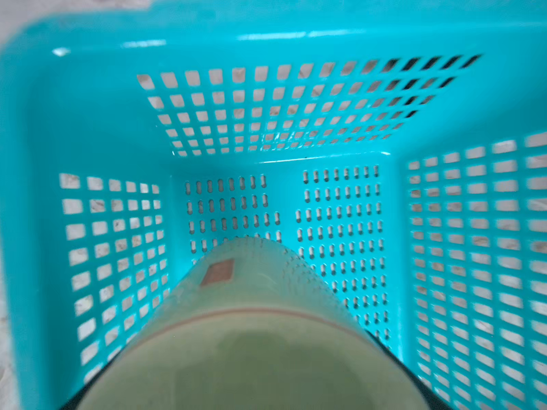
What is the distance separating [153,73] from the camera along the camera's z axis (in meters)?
0.087

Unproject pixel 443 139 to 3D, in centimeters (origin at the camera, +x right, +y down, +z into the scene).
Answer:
(11.6, -4.1, 17.1)

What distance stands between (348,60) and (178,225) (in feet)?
0.503

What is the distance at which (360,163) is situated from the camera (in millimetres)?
204

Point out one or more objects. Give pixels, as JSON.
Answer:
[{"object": "canister", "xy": [248, 319]}]

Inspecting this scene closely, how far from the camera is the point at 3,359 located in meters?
0.163

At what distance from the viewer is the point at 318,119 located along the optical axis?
0.150 meters

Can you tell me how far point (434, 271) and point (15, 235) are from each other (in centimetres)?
24.9

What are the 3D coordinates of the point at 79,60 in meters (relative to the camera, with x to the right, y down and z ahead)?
(-0.069, -0.048, 0.077)

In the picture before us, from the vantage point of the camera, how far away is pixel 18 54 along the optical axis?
2.80 inches

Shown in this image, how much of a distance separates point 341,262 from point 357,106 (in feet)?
0.389

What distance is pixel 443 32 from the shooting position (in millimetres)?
92

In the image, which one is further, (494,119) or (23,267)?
(494,119)

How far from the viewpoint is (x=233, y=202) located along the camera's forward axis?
19.0cm

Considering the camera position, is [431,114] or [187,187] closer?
[431,114]

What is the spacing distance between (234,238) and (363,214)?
0.368ft

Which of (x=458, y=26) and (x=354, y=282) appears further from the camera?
(x=354, y=282)

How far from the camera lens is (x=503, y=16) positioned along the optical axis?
9.3cm
